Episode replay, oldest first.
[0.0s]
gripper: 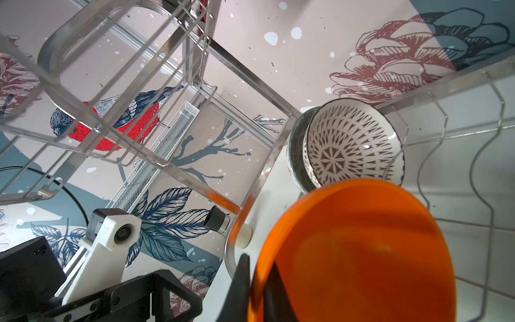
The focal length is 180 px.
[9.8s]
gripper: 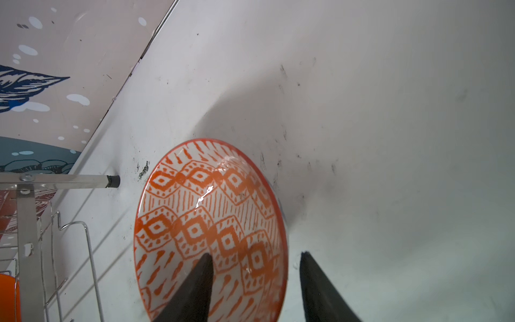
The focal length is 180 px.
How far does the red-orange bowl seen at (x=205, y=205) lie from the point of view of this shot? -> In camera coordinates, the red-orange bowl seen at (x=205, y=205) has a depth of 160 mm.
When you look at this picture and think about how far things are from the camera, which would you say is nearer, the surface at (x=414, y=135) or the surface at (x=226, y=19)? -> Measured from the camera, the closer of the surface at (x=414, y=135) and the surface at (x=226, y=19) is the surface at (x=414, y=135).
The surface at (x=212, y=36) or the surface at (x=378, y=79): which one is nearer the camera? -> Between the surface at (x=212, y=36) and the surface at (x=378, y=79), the one closer to the camera is the surface at (x=378, y=79).
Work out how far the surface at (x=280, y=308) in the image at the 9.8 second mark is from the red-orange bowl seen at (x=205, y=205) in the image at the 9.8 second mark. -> The Euclidean distance from the surface at (x=280, y=308) in the image at the 9.8 second mark to the red-orange bowl seen at (x=205, y=205) in the image at the 9.8 second mark measures 100 mm.
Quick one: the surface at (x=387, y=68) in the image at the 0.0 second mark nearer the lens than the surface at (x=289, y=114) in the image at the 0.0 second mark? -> no
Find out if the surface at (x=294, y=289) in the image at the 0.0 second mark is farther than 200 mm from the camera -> no
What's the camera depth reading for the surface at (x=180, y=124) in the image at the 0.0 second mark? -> The range from the camera to the surface at (x=180, y=124) in the image at the 0.0 second mark is 624 mm.
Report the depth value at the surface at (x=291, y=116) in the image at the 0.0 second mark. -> The depth of the surface at (x=291, y=116) in the image at the 0.0 second mark is 271 mm.
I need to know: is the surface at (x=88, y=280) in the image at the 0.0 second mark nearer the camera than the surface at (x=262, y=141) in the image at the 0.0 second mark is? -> yes
